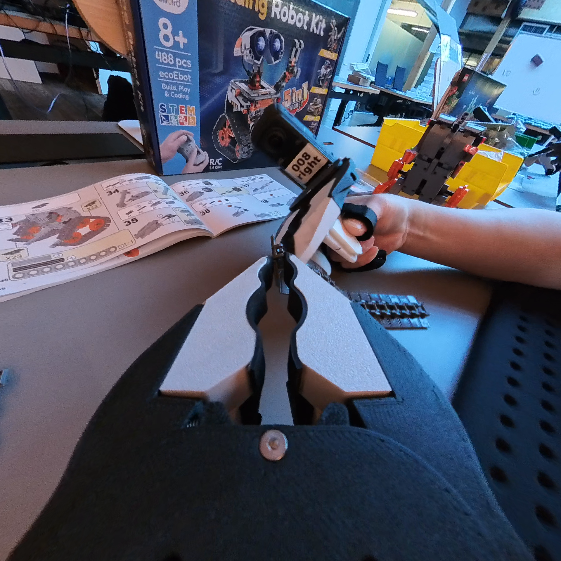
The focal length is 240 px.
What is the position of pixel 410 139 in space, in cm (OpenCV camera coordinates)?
(29.8, -32.1, 53.7)

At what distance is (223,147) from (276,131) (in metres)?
0.182

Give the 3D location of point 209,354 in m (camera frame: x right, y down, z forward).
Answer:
(-0.023, 0.024, 0.075)

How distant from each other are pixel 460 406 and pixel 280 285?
16.7 cm

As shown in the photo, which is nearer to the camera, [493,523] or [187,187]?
[493,523]

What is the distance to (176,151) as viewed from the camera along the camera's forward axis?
1.112 feet

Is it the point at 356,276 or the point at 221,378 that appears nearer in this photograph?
the point at 221,378

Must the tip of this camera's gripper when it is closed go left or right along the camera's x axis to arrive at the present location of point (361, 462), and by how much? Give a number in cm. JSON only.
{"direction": "right", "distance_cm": 1.7}

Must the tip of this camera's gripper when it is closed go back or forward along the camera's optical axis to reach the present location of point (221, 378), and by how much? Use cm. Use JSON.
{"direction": "back", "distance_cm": 8.6}

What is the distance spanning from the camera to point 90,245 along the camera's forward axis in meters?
0.221

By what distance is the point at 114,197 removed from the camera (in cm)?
25.9

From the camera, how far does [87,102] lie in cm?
256.3

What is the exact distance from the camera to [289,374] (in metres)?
0.173

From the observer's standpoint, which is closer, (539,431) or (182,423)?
(182,423)

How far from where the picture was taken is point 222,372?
0.069 metres

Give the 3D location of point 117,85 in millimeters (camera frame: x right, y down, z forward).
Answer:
(-1292, -1548, 1871)

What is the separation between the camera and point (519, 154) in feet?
2.311

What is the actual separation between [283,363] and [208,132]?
1.133 ft

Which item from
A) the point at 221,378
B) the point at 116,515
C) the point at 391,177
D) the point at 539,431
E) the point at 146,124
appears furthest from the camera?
the point at 391,177

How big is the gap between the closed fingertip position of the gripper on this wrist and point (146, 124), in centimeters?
30.2

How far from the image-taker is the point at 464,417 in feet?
0.555

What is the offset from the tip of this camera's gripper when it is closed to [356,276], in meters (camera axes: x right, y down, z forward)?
(0.090, 0.010, 0.126)

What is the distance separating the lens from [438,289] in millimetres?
295

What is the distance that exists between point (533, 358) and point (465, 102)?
1.221 meters

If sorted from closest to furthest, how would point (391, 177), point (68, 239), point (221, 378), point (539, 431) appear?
point (221, 378)
point (539, 431)
point (68, 239)
point (391, 177)

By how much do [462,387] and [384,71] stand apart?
556.7 cm

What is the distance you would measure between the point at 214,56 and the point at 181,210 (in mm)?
205
